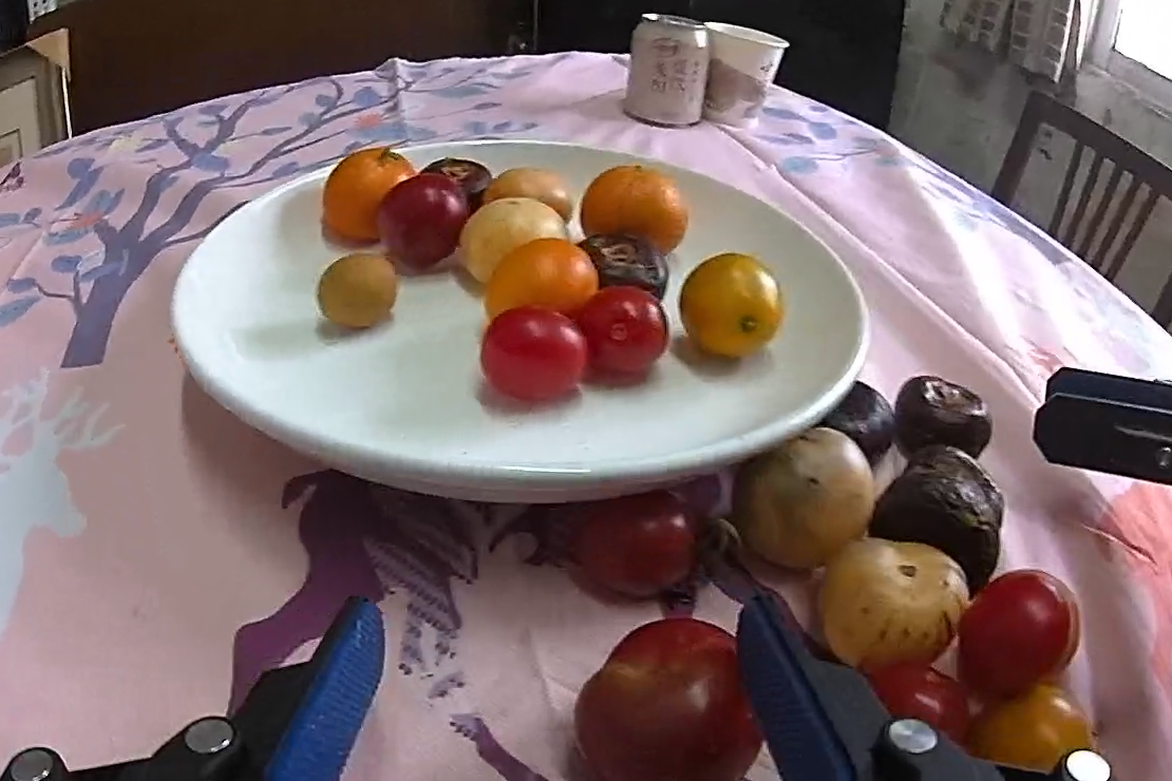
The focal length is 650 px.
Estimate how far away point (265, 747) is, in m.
0.073
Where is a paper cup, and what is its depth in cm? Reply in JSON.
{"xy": [744, 58], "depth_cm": 44.8}
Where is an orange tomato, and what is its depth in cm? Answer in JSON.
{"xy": [545, 272], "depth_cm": 20.8}
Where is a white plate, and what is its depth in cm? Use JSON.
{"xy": [393, 405], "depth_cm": 19.8}
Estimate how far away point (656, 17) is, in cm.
44.1
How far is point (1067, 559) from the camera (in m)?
0.178
